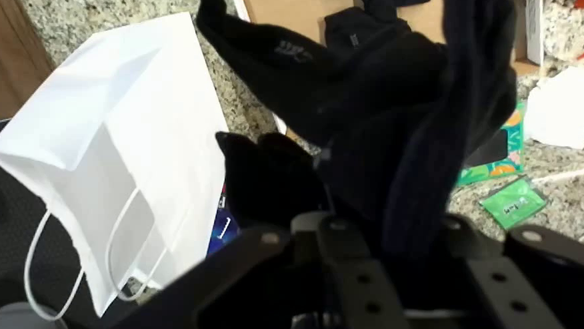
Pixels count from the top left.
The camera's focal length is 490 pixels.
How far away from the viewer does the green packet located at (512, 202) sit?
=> 75.7 centimeters.
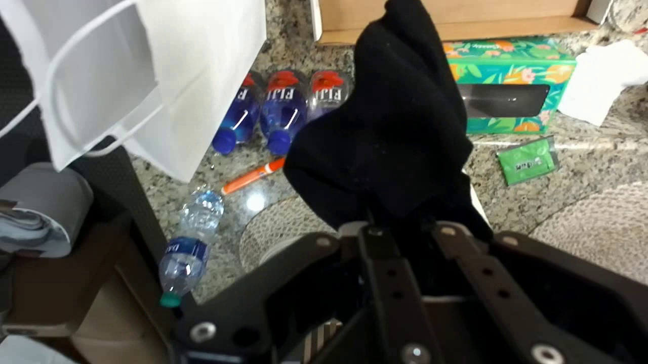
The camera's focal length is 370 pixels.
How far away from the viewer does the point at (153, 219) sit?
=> 213.1 centimeters.
